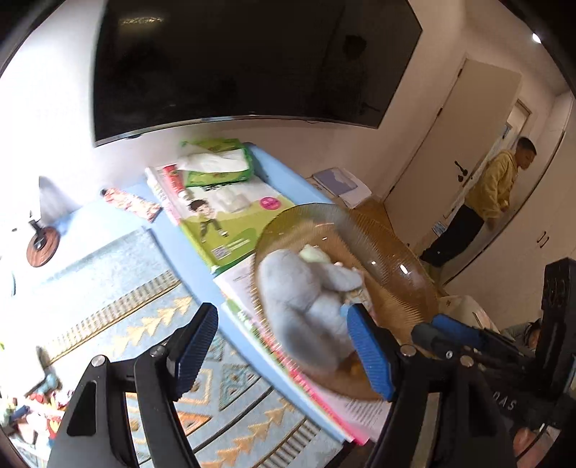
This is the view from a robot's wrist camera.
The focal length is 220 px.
Operator: As seen in the photo, which lies farther from the camera: point (215, 82) or point (117, 237)? Format: JSON
Robot: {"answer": "point (117, 237)"}
Operator: Estimate how far from the lens point (355, 187) is. Give it in cm. Format: JSON
Robot: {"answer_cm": 100.7}
Operator: I want to know how far point (430, 238) is from the camera. Give it in cm. Format: JSON
Robot: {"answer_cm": 178.4}
